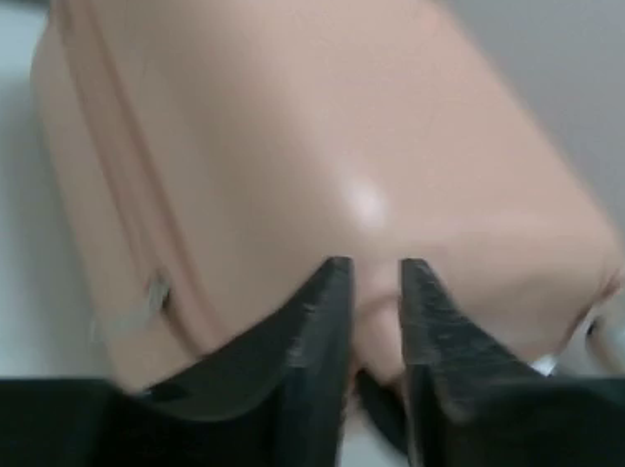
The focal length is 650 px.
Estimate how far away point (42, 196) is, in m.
0.464
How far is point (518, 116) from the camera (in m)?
0.544
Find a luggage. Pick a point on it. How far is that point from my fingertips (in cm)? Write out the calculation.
Where the fingertips would meet: at (369, 260), depth ≈ 14.9 cm
Luggage: at (264, 106), depth ≈ 32.8 cm
Forward = object depth - fingertip depth = 32.8 - 14.9 = 17.9 cm
Right of the fingertips ≈ -6.0 cm
Down from the fingertips ≈ -5.8 cm
Distance = sqrt(forward^2 + right^2 + down^2) = sqrt(17.9^2 + (-6.0)^2 + (-5.8)^2) = 19.7 cm
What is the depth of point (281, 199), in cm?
31.2
